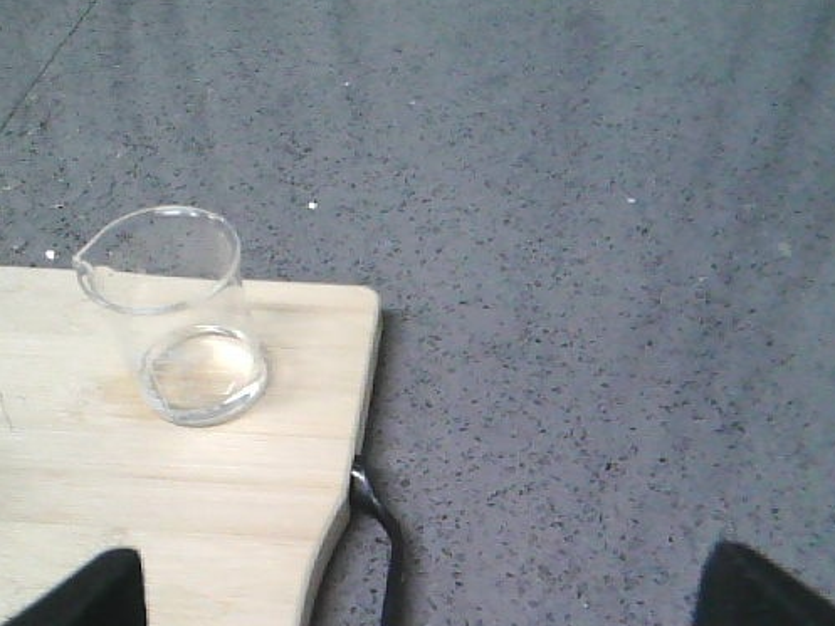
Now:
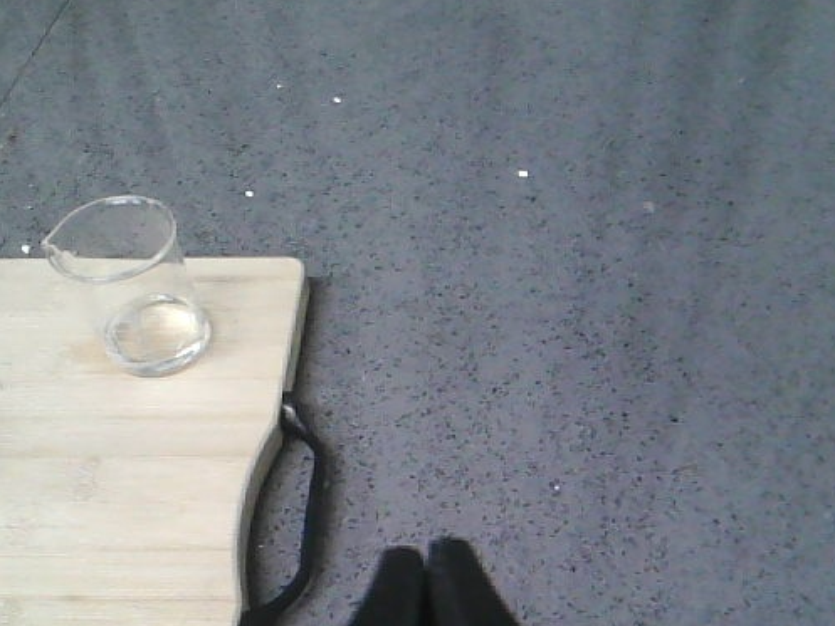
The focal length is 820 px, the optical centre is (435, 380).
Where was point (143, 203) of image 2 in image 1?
[201, 217]
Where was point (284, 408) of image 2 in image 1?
[355, 476]
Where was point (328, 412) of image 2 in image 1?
[404, 481]
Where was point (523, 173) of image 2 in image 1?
[631, 200]
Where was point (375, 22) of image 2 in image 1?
[456, 18]
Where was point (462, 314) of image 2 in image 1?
[565, 367]
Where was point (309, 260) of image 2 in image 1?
[382, 289]
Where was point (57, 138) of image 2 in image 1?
[95, 128]
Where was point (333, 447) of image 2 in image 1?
[411, 527]
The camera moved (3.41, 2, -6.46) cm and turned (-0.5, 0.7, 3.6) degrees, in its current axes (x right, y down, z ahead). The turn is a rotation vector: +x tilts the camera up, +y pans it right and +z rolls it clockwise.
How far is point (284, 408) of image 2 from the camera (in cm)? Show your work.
Same point in image 1: (355, 476)
Lens distortion: small
With the camera's turn undone = (355, 476) rotated by (0.5, -0.7, -3.6) degrees = (351, 474)
Shift in x = 351 - 284 = 67 px
Pixels from centre = 351 - 435 = -84 px
Depth = (focal length * move right - pixels from centre * move ahead) / shift = (820 * 3.41 - (-84) * (-6.46)) / 67 = (2796.2 - 542.64) / 67 = 2253.56 / 67 = 33.6 cm
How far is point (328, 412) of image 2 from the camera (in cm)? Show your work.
Same point in image 1: (404, 481)
Lens distortion: small
With the camera's turn undone = (404, 481) rotated by (0.5, -0.7, -3.6) degrees = (400, 476)
Shift in x = 400 - 328 = 72 px
Pixels from centre = 400 - 435 = -35 px
Depth = (focal length * move right - pixels from centre * move ahead) / shift = (820 * 3.41 - (-35) * (-6.46)) / 72 = (2796.2 - 226.1) / 72 = 2570.1 / 72 = 35.7 cm
